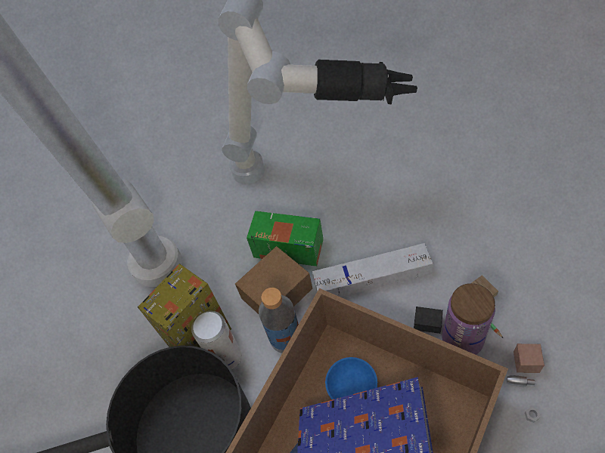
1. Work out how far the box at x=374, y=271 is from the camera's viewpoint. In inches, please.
Approx. 41.1 inches.
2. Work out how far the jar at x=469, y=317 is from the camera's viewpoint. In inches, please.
Approx. 34.1 inches.
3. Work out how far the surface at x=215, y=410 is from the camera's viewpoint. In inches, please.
Approx. 38.4 inches.
